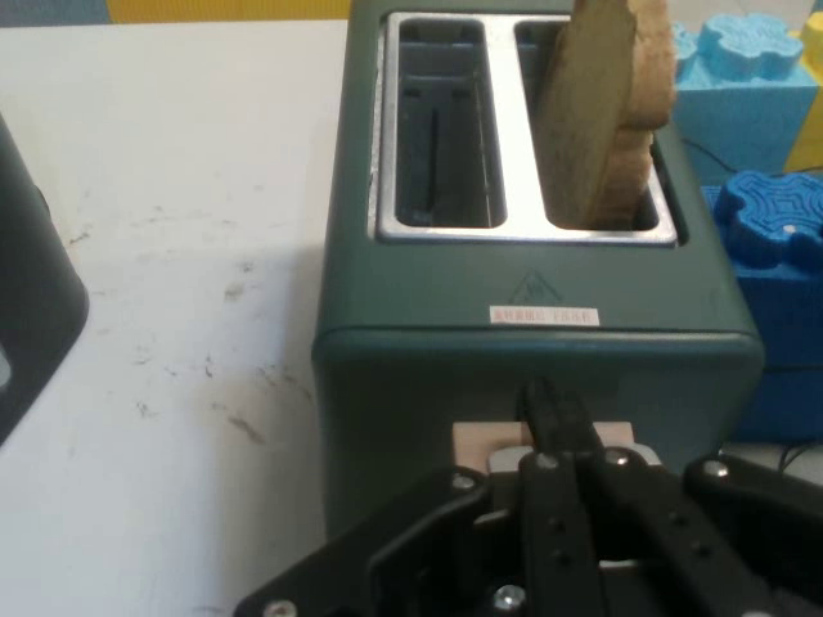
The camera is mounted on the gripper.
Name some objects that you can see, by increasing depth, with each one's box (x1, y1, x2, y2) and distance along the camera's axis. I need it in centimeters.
1. green toaster: [312, 0, 763, 535]; 22.8 cm
2. bread slice: [532, 0, 676, 230]; 26.3 cm
3. black plastic object: [0, 117, 89, 443]; 38.4 cm
4. blue toy block: [703, 172, 823, 442]; 83.2 cm
5. blue toy block: [673, 14, 819, 185]; 110.4 cm

